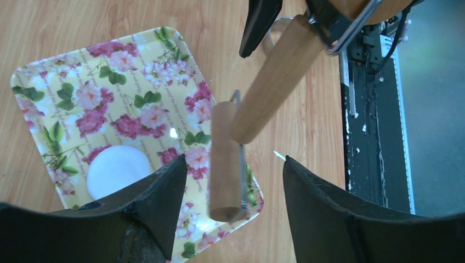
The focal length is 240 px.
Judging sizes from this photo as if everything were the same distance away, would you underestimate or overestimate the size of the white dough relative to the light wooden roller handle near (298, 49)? underestimate
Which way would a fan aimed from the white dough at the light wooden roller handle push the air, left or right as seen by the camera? right
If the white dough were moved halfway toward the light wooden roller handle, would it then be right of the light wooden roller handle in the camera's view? no
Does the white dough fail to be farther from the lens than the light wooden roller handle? no
